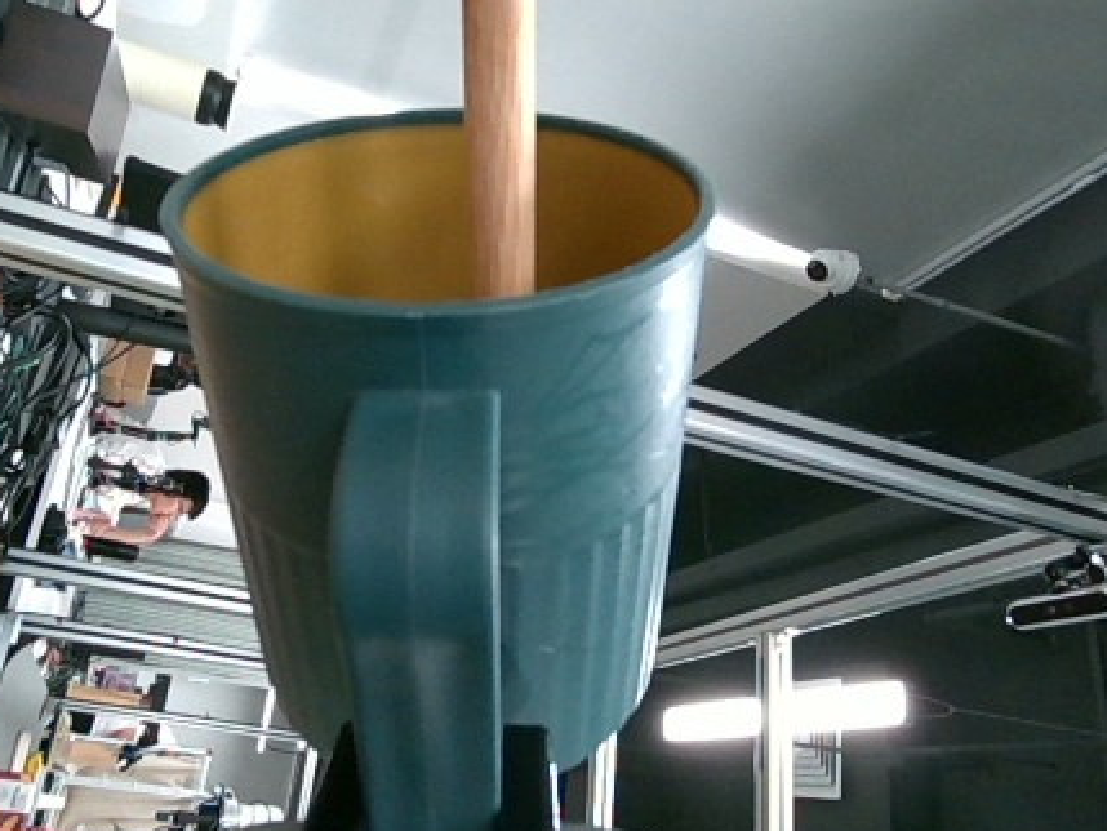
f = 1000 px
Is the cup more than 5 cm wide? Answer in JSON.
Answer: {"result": true}
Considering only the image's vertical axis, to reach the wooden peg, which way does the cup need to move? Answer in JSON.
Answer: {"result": "up"}
